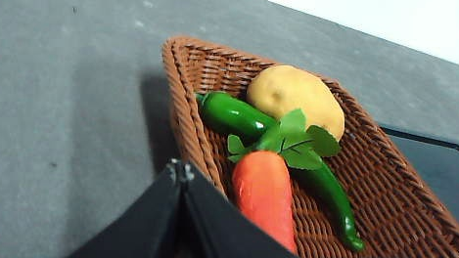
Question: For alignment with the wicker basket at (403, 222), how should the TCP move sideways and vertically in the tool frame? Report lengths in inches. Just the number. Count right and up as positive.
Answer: (+6.2, -5.2)

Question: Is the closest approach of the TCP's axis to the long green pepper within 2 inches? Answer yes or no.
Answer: No

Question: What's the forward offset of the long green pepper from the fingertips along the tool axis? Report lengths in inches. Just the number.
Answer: 8.9

